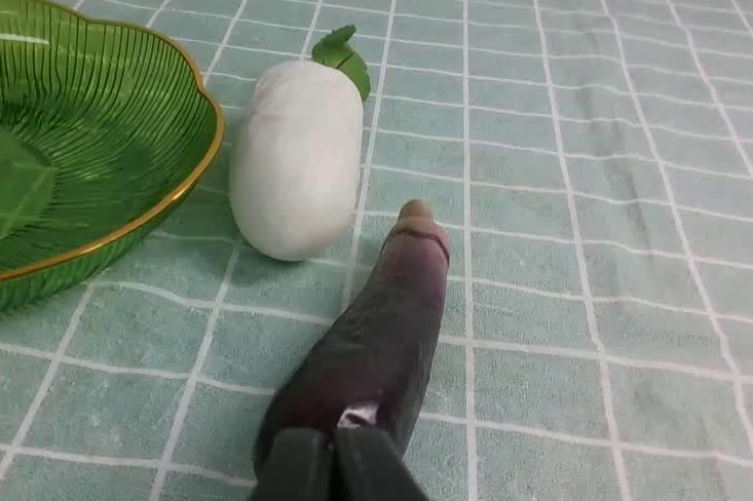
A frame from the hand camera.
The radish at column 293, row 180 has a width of 1.9 in.
